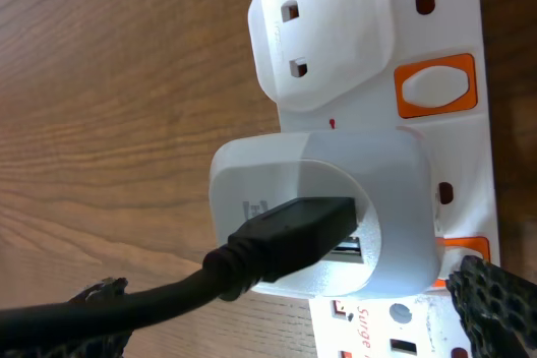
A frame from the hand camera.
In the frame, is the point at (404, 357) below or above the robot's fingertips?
below
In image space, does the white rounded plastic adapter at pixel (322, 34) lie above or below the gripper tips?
above
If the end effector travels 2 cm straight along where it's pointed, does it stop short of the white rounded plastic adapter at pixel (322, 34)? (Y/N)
Y
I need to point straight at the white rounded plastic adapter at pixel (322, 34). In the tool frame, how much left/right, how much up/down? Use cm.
1.4 cm to the right, then 6.8 cm up
